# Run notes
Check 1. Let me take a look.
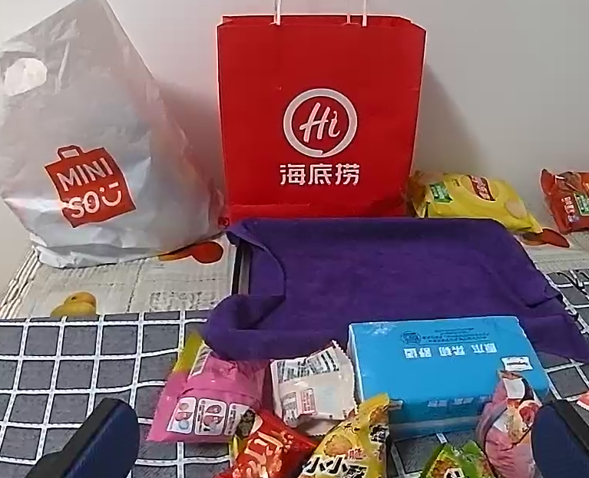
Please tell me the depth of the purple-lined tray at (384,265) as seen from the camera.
21.6 inches

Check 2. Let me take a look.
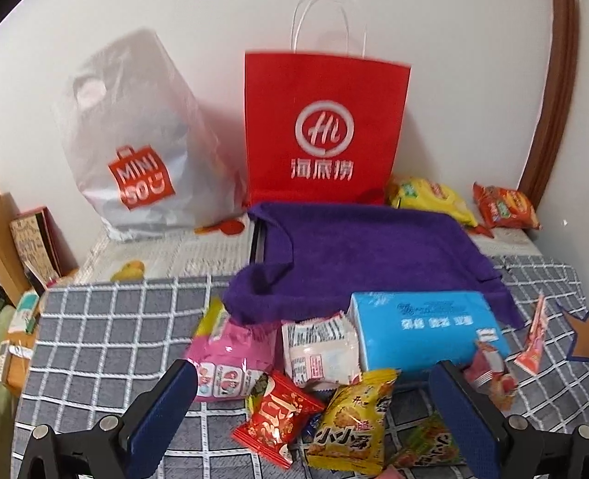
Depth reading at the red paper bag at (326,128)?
15.3 inches

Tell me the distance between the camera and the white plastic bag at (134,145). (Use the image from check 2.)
12.8 inches

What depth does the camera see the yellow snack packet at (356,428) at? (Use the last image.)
6.2 inches

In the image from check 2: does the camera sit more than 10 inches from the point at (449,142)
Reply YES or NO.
YES

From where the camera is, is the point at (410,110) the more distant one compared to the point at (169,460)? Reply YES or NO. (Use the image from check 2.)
YES

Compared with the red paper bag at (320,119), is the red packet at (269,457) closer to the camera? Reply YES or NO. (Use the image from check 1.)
YES

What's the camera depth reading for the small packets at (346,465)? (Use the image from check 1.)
10.9 inches

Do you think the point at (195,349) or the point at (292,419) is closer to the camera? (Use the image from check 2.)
the point at (292,419)

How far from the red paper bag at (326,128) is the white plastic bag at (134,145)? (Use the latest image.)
10.6 inches

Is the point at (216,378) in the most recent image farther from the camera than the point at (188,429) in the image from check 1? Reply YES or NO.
NO

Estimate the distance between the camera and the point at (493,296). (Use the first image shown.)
19.4 inches

